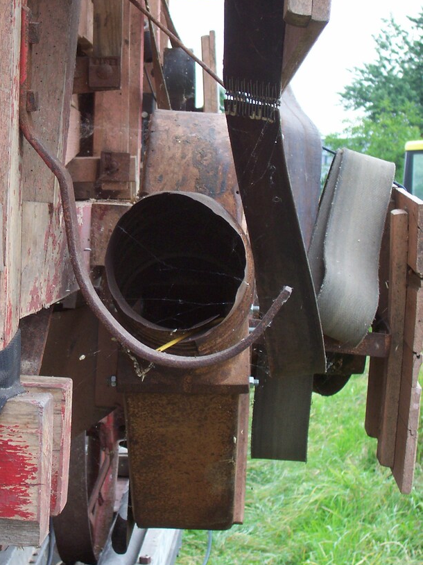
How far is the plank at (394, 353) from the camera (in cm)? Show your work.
Edges: (400, 209), (385, 465)
Real size ≈ 35.8 cm
Size in pixels = sqrt((400 - 385)^2 + (465 - 209)^2) = 256 px
Focal length ≈ 1560 px
Distance = focal length * real size / size in pixels = 1560 * 35.8 / 256 = 218.2 cm
